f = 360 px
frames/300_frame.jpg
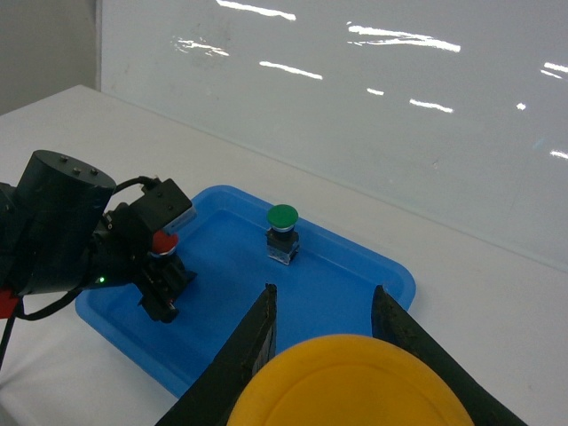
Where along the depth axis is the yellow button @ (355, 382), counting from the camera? 6.1 cm
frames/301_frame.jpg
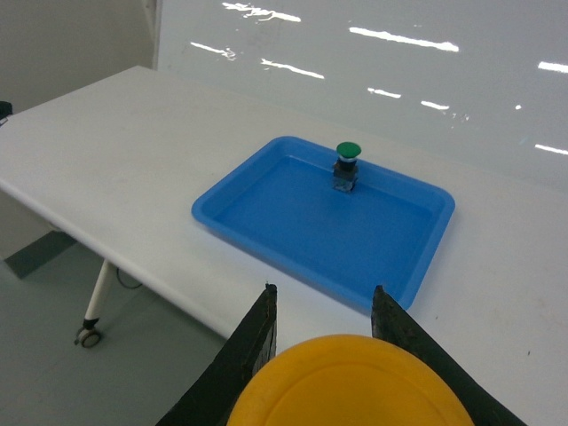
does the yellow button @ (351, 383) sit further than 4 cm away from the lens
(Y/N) Y
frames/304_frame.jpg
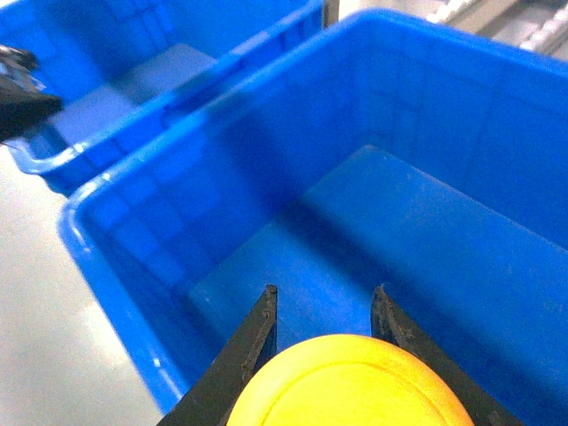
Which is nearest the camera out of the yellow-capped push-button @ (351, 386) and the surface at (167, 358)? the yellow-capped push-button @ (351, 386)
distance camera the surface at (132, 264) 27.9 cm
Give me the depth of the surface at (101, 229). 25.8 cm
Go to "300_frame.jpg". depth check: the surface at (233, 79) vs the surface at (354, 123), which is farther the surface at (233, 79)
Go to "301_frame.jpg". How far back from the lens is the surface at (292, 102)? 79.4 cm
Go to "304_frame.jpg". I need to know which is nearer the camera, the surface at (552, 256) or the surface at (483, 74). the surface at (483, 74)
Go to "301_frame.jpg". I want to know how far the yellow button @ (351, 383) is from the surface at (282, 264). 37.4 cm
